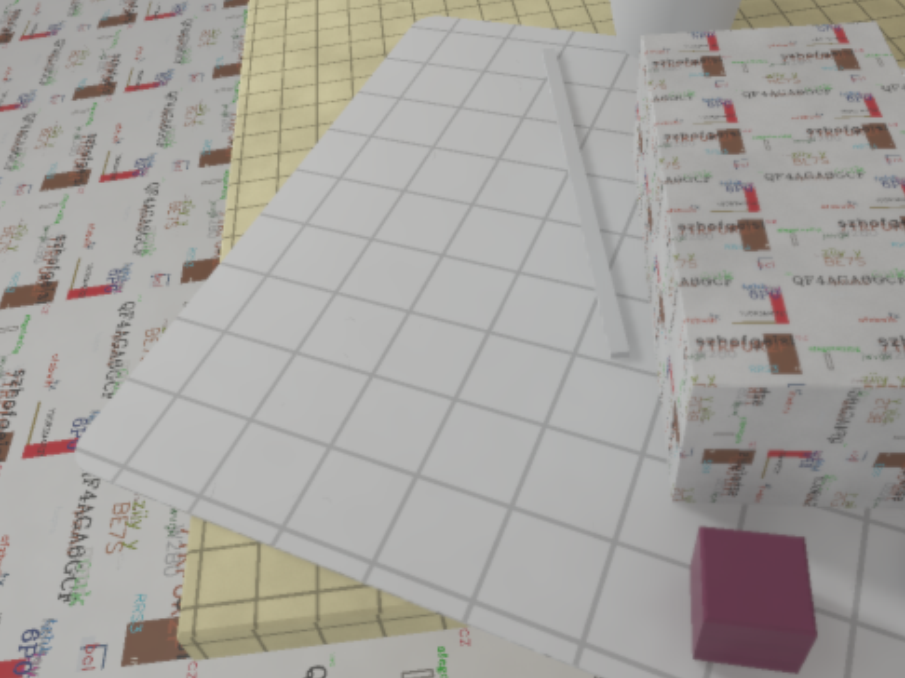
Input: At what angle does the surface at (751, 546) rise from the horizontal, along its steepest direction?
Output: 0 deg
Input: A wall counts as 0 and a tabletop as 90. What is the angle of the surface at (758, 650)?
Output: 0 deg
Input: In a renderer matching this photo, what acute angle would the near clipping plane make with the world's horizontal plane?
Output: 41 deg
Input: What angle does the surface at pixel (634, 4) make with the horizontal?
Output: 84 deg
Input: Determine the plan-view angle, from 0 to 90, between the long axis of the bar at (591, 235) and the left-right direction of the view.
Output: 87 deg
